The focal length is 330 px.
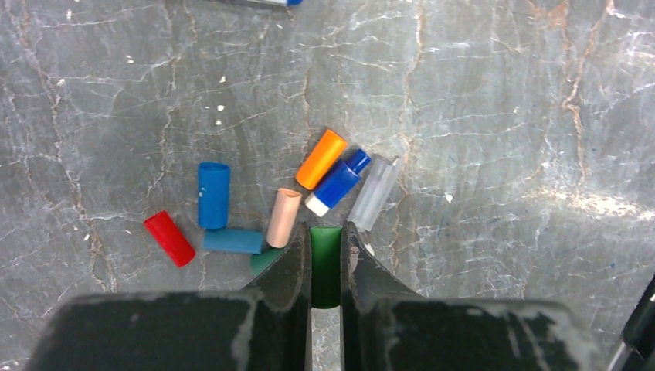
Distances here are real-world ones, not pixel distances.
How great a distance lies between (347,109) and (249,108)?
0.160ft

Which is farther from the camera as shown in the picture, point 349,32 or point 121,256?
point 121,256

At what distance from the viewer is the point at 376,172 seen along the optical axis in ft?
0.572

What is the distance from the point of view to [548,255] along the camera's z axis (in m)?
0.209

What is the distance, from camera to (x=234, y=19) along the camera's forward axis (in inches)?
5.98

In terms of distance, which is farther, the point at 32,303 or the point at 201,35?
the point at 32,303

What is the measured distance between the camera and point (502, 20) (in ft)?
0.535

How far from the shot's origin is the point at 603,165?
19.3cm

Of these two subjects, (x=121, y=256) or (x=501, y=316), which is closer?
(x=501, y=316)

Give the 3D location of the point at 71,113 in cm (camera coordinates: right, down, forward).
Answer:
(-12.5, -3.5, 15.8)

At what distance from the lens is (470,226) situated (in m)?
0.198

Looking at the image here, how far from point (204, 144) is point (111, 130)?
1.74 inches

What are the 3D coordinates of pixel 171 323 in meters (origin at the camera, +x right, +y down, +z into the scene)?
(-0.016, 0.014, 0.033)

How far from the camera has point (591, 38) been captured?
0.557 ft

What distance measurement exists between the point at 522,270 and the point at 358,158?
0.440 feet

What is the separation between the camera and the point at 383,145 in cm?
17.7

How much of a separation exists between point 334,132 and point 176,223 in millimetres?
98
